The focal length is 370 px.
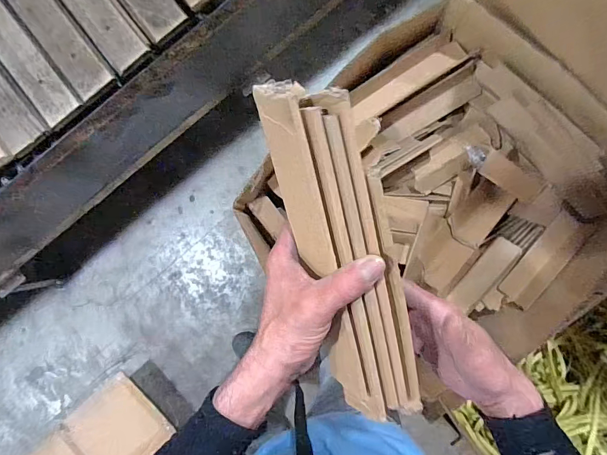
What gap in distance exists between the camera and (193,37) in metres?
0.867

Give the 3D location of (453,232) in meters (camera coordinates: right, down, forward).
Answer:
(0.291, 0.009, 0.713)

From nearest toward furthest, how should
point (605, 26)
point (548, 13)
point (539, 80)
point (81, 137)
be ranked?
point (605, 26), point (548, 13), point (539, 80), point (81, 137)

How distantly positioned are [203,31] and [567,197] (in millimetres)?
891

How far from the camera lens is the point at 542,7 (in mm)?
658

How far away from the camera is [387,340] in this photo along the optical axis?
28.5 centimetres

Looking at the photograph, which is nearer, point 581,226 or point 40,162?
point 581,226

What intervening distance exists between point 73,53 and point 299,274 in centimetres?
86.2

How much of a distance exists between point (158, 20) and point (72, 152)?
38.2 cm

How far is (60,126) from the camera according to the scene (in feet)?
2.764

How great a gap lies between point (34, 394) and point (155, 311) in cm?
63.5

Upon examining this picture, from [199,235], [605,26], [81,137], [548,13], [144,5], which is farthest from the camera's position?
[199,235]

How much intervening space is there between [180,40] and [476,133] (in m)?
0.696

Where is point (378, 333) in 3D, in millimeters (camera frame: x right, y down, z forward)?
(58, 81, 283)

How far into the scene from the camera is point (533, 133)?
754mm

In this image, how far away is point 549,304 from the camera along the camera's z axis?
28.34 inches

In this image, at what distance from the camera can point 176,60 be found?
0.884 metres

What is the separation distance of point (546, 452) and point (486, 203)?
0.485 m

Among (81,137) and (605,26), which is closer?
(605,26)

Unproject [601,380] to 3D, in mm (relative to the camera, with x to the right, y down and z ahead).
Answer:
(808, 415, 995)

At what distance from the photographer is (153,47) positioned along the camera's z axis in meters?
0.828

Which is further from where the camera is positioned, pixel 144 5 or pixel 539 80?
pixel 144 5

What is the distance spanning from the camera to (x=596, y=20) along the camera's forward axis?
60.3cm
